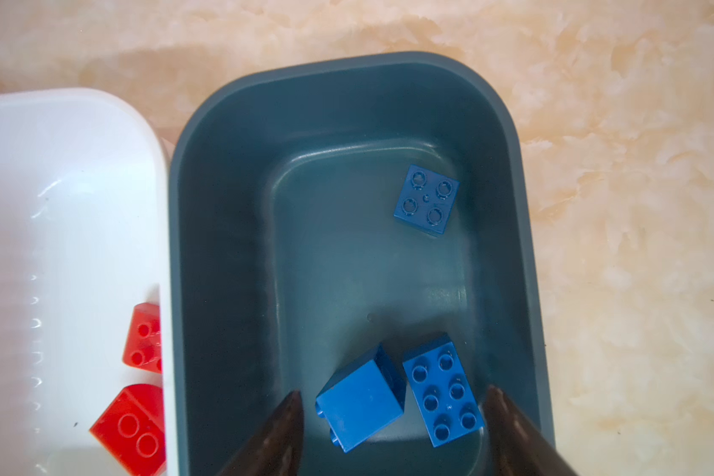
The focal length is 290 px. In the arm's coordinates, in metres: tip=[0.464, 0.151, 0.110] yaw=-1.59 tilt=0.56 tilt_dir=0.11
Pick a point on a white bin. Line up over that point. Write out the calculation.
White bin: at (70, 132)
Spot straight below the gripper: (402, 339)
Offset right in the image ≈ -0.187 m
Offset up in the image ≈ 0.116 m
Image right, in the arm's axes = (cos(yaw), sin(yaw)) = (cos(-1.59), sin(-1.59)) = (-0.019, -1.000)
Image up, in the arm's axes = (-sin(yaw), cos(yaw)) = (1.000, -0.019)
Move = offset right * image right + offset up * image up = -0.187 * (-0.019, -1.000) + 0.116 * (1.000, -0.019) = (0.120, 0.185) m
New position = tip + move = (0.464, 0.151) + (0.120, 0.185) = (0.584, 0.336) m
Distance to move = sqrt(0.120^2 + 0.185^2) = 0.221 m
Lined up before the move (within 0.02 m)? 0.221 >= 0.02, so no
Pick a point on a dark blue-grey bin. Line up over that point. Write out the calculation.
Dark blue-grey bin: at (524, 221)
Spot straight below the gripper: (402, 339)
Offset right in the image ≈ 0.056 m
Offset up in the image ≈ 0.061 m
Image right, in the arm's axes = (cos(yaw), sin(yaw)) = (cos(-1.59), sin(-1.59)) = (-0.019, -1.000)
Image up, in the arm's axes = (-sin(yaw), cos(yaw)) = (1.000, -0.019)
Move = offset right * image right + offset up * image up = 0.056 * (-0.019, -1.000) + 0.061 * (1.000, -0.019) = (0.060, -0.057) m
New position = tip + move = (0.464, 0.151) + (0.060, -0.057) = (0.524, 0.094) m
Distance to move = sqrt(0.060^2 + (-0.057)^2) = 0.083 m
Lined up before the move (within 0.02 m)? 0.083 >= 0.02, so no
